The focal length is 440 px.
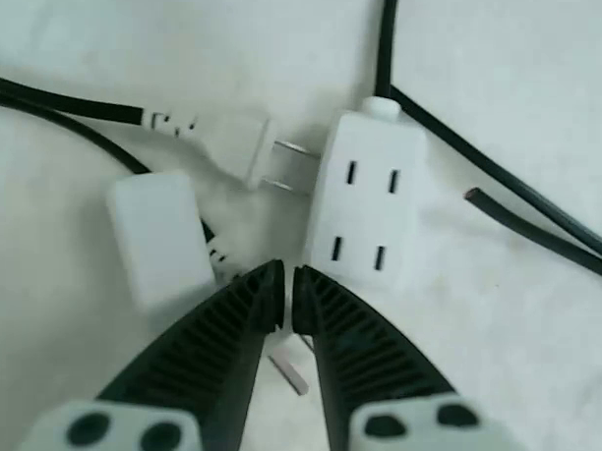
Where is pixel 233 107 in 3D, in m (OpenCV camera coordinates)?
(-0.021, -0.037, 0.140)

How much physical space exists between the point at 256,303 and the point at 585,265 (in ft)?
0.34

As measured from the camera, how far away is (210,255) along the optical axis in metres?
0.14

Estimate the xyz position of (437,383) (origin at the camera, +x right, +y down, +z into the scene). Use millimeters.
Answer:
(26, 31, 86)

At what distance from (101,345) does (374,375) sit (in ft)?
0.30

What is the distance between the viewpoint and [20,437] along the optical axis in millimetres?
138

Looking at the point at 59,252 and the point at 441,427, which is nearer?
the point at 441,427

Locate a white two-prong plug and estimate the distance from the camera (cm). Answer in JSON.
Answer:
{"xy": [237, 148], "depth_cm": 13.1}

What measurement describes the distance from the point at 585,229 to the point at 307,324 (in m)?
0.09

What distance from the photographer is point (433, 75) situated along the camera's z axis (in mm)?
140

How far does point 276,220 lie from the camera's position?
139 millimetres

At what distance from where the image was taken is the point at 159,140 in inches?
5.51

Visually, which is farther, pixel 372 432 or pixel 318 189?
pixel 318 189

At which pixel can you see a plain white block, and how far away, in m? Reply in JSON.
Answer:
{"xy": [158, 239], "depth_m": 0.129}

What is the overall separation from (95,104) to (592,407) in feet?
0.59

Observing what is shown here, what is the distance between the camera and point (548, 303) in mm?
137

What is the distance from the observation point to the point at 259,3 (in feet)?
0.46

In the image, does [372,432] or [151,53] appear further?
[151,53]

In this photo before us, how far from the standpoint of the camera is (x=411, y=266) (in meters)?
0.14
